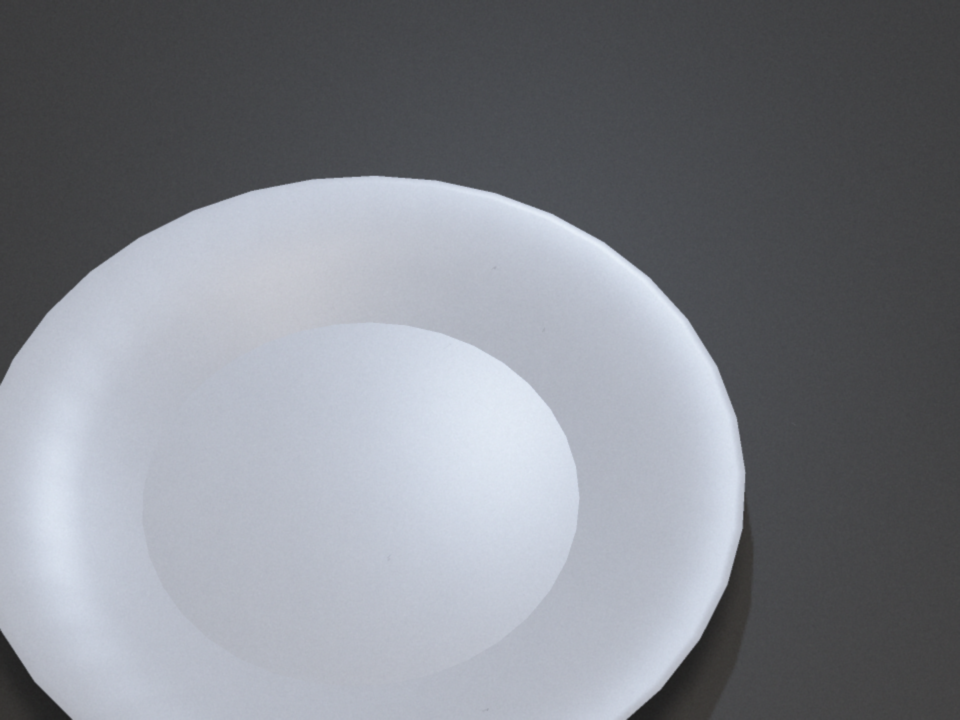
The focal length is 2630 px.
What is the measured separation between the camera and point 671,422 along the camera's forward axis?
813 mm

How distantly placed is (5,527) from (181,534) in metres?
0.05

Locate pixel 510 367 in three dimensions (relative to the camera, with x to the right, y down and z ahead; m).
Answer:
(0.010, 0.002, 0.838)

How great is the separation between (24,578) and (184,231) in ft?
0.45

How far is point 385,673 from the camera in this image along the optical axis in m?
0.77

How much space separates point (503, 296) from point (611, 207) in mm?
60

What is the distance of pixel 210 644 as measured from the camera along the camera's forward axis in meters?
0.78

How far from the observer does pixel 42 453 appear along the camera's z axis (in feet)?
2.65

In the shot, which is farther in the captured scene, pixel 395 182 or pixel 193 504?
pixel 395 182

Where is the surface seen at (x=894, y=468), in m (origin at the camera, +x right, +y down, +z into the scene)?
(0.129, 0.034, 0.819)

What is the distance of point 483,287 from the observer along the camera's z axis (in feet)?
2.79

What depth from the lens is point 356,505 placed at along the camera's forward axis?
0.81 metres

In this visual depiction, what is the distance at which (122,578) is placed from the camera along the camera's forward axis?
78.8cm

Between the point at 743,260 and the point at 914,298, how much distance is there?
5.7 centimetres

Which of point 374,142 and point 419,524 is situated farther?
point 374,142

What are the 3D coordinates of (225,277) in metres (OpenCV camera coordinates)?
(-0.082, -0.027, 0.851)

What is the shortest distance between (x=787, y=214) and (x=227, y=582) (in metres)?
0.23

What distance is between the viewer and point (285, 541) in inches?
31.47

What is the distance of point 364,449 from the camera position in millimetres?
820
